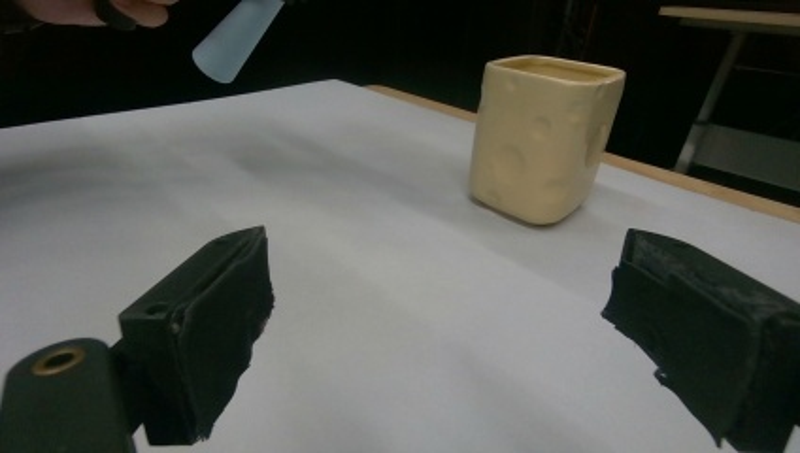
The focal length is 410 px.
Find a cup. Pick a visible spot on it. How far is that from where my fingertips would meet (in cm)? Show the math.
Where the fingertips would meet: pixel (431, 250), depth ≈ 11.2 cm
Cup: pixel (542, 138), depth ≈ 28.1 cm
Forward = object depth − fingertip depth = 28.1 − 11.2 = 16.9 cm
Right of the fingertips ≈ 8.9 cm
Down from the fingertips ≈ -6.6 cm
Distance = √(forward² + right² + down²) = √(16.9² + 8.9² + (-6.6)²) = 20.2 cm
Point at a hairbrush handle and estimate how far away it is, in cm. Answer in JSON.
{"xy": [233, 38], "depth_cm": 27.2}
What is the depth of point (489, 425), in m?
0.176
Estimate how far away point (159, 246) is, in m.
0.276
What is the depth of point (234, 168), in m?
0.385
